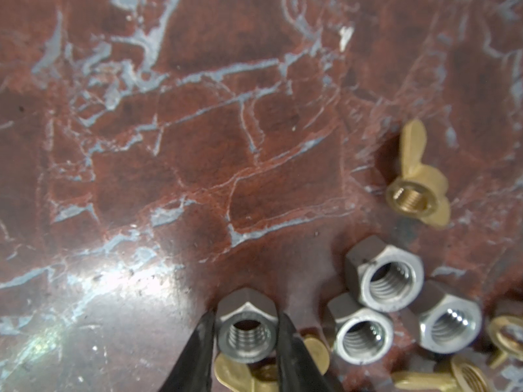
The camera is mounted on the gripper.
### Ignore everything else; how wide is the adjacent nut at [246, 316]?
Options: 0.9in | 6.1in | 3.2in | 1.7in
0.9in

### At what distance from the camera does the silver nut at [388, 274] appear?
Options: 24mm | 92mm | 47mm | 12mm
92mm

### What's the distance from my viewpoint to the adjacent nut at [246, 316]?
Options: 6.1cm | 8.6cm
8.6cm

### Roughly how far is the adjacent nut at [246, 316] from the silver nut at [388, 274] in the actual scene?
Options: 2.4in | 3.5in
2.4in

